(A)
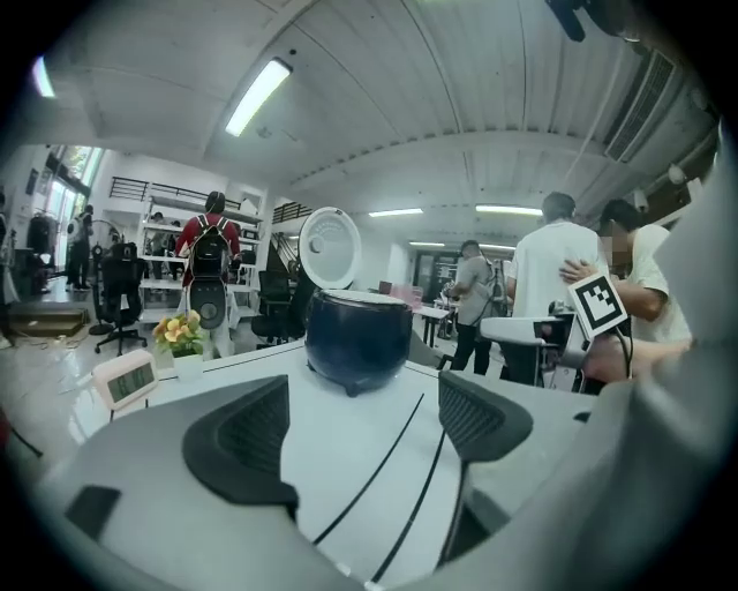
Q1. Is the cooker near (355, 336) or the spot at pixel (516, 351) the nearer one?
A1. spot at pixel (516, 351)

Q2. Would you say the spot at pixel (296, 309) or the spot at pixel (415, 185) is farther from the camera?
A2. spot at pixel (415, 185)

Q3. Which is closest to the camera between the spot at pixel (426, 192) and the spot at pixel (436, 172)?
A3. spot at pixel (436, 172)

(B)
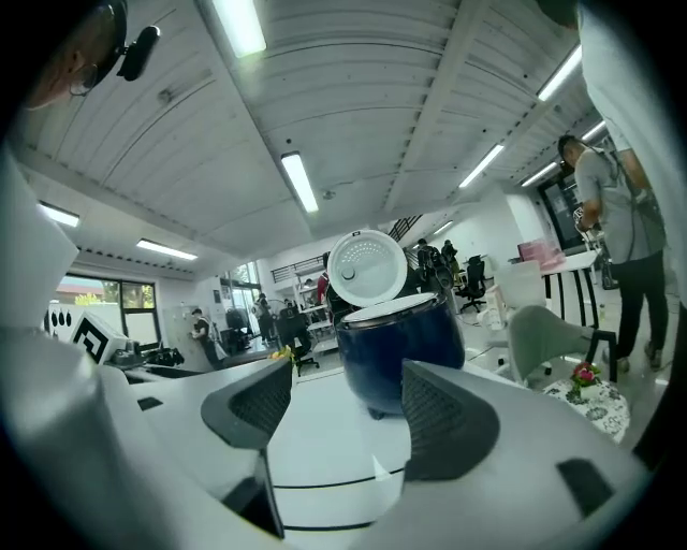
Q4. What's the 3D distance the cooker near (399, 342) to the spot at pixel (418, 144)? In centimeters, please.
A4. 285

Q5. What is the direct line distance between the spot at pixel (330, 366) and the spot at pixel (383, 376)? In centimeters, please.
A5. 264

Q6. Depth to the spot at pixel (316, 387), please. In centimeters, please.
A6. 50

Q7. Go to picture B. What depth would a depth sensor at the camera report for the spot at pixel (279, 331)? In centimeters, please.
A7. 243

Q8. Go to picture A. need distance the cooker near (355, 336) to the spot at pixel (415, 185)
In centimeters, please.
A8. 344

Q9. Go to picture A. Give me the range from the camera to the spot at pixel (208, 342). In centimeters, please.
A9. 134

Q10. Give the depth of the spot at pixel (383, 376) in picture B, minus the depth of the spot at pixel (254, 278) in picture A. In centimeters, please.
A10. -274

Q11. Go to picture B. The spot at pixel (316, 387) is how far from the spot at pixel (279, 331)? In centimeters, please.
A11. 219

